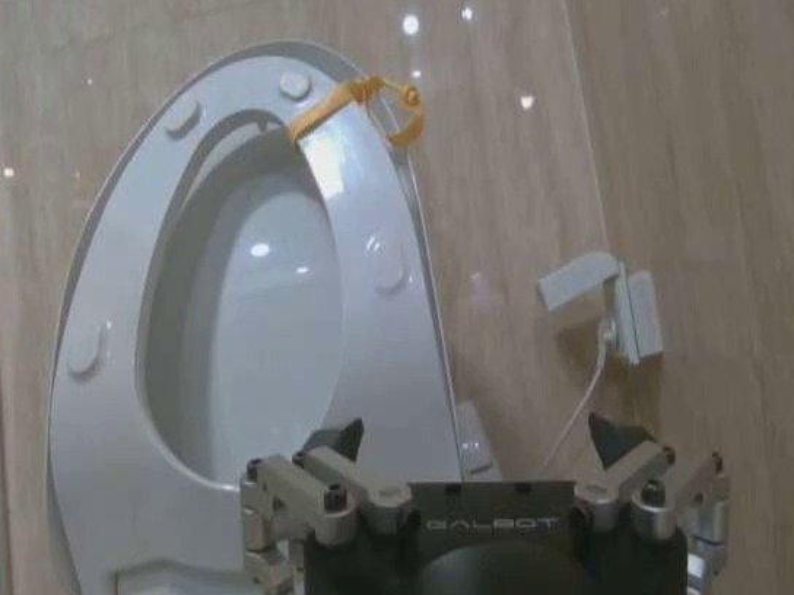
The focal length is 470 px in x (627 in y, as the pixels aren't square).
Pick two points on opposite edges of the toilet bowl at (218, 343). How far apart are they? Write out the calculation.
Real size ≈ 36.7 cm
Edge pixels: (54, 371), (436, 307)
Size in the image = √((436 − 54)² + (371 − 307)²) = 387 px
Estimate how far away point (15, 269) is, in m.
0.81
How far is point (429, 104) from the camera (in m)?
0.84
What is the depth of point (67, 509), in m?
0.43
